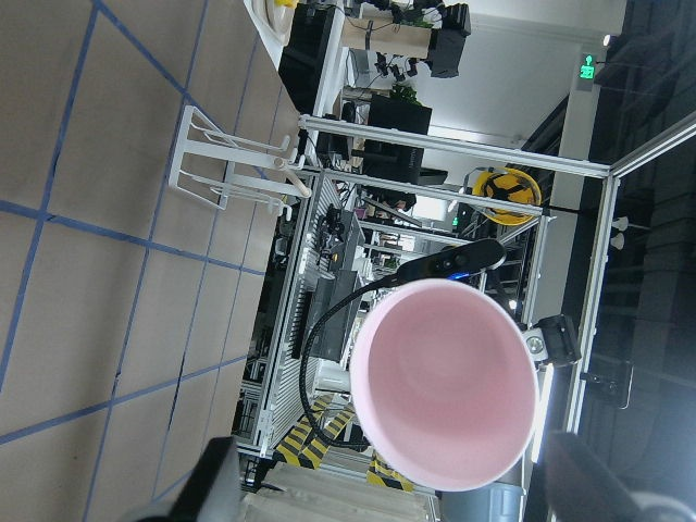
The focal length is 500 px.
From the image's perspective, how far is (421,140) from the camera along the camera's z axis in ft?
5.188

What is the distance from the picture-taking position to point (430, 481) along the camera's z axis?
203mm

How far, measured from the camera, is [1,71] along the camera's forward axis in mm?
443

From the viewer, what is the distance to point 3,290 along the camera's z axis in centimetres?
49.6

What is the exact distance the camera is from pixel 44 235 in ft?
1.765

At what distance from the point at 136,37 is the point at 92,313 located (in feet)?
1.170

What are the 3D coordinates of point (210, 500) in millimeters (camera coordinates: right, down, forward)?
(-33, 56, 117)

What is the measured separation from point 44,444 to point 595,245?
4.420 feet

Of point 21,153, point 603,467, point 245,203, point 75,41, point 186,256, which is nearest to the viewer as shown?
point 603,467

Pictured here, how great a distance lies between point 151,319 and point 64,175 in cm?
33.0

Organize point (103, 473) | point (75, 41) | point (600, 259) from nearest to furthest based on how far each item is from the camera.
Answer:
point (75, 41), point (103, 473), point (600, 259)

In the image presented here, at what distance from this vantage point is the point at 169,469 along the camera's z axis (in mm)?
1029

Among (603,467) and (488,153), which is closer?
(603,467)

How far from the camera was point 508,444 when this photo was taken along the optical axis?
21.2cm

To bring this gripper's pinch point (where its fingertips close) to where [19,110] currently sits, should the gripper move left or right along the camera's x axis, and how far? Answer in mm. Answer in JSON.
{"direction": "left", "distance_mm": 325}

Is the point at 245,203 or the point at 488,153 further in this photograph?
the point at 488,153

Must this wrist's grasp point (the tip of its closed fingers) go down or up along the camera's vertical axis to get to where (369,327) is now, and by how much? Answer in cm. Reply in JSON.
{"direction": "up", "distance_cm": 2.8}

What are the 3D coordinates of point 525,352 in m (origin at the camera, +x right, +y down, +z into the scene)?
(0.079, 0.042, 0.229)

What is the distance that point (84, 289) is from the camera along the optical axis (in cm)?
62.7

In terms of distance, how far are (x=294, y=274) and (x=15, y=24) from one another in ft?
5.025

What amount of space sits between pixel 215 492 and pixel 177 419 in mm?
994

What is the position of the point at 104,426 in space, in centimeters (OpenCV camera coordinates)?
(-36.6, 24.6, 74.2)

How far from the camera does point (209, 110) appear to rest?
2.879ft

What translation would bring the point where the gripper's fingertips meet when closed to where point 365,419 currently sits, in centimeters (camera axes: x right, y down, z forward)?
(-0.6, 1.1, 5.9)

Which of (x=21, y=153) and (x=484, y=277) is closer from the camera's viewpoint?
(x=484, y=277)

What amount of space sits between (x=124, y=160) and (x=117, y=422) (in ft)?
1.330

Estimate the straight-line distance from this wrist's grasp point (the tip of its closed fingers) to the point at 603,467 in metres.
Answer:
0.063
